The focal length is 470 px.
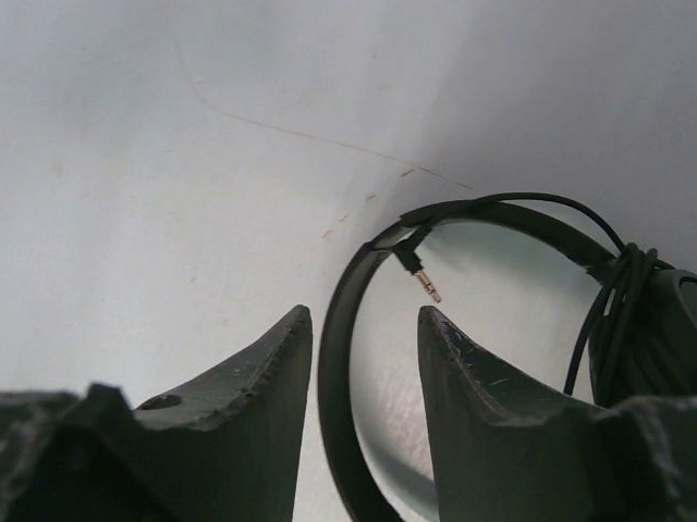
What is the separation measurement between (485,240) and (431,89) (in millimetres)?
66

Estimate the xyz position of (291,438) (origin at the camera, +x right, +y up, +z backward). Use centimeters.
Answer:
(-1.3, -4.2, -11.0)

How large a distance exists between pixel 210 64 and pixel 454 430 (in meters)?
0.210

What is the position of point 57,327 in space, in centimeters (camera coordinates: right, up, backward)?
(-17.7, -4.1, -28.9)

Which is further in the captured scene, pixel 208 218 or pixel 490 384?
pixel 208 218

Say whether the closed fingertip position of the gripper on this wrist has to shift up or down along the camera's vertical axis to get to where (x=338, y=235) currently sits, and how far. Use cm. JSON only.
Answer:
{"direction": "up", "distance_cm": 3.0}

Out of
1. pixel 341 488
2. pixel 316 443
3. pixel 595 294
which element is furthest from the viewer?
pixel 316 443

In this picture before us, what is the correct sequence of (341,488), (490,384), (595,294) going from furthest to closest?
(341,488)
(595,294)
(490,384)

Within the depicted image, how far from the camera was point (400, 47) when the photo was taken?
0.635 feet

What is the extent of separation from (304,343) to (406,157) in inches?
3.98

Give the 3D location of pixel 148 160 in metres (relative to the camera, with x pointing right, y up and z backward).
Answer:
(-0.105, 0.053, -0.249)

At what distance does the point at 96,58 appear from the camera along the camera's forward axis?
0.255m

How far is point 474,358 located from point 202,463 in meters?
0.062

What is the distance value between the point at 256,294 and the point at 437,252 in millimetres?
92

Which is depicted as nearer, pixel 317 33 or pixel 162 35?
pixel 317 33

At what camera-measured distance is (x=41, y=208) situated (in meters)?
0.283

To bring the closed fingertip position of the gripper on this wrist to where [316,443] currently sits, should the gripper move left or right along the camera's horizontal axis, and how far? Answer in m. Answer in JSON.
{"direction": "left", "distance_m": 0.020}

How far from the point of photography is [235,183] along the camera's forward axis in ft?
0.757

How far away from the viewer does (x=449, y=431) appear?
92 millimetres

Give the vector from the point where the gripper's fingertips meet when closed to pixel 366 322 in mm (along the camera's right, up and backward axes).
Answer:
(4, -10, -63)

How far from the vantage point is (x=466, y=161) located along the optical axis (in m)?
0.188

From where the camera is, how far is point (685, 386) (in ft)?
0.374

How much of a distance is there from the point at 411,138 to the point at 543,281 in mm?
79

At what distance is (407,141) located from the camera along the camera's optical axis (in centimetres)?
19.6

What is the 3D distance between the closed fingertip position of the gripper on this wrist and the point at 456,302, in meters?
0.062

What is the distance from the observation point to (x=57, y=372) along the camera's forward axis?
0.293 metres

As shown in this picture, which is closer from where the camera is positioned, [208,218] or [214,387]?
[214,387]
